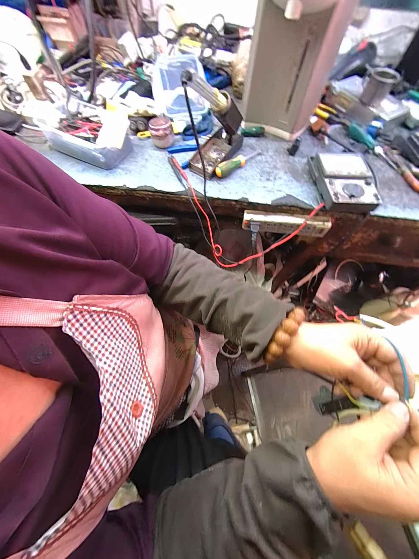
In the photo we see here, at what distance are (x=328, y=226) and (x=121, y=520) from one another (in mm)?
645

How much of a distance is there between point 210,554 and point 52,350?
0.269 meters

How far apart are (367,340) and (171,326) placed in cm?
29.6

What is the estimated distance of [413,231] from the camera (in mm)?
551

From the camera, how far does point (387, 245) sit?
0.613 m

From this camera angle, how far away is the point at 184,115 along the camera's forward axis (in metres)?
0.599

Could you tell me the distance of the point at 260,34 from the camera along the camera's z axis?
44.2 cm

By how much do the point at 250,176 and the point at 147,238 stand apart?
36.9 centimetres

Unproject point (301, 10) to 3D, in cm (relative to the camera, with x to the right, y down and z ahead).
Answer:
(16.1, -47.1, 36.6)

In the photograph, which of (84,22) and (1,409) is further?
(84,22)

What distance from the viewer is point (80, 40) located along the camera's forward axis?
667mm

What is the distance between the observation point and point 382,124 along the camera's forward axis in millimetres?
581

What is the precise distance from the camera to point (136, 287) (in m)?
0.271

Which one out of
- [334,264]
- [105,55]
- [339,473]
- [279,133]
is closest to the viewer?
[339,473]

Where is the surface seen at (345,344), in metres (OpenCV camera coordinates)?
(0.161, 0.077, 0.247)

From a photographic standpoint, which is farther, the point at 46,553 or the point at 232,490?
the point at 232,490

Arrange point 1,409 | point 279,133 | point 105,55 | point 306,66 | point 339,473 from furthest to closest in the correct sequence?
1. point 105,55
2. point 279,133
3. point 306,66
4. point 339,473
5. point 1,409

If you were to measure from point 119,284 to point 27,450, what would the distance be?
15.5cm

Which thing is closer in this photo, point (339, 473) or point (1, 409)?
point (1, 409)

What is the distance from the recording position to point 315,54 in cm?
45.2

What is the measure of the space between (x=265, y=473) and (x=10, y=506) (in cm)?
23.4

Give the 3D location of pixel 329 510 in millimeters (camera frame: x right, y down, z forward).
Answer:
(116, 223, 201)

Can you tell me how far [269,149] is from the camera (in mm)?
581
